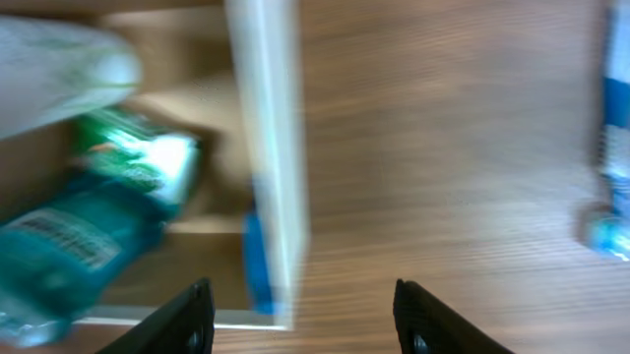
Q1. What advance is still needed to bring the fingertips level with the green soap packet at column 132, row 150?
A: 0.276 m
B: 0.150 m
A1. B

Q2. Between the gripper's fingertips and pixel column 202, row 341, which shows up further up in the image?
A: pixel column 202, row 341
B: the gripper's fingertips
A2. B

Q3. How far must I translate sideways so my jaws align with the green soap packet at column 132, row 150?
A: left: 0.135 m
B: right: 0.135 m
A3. A

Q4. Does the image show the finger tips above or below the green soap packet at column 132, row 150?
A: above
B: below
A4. B

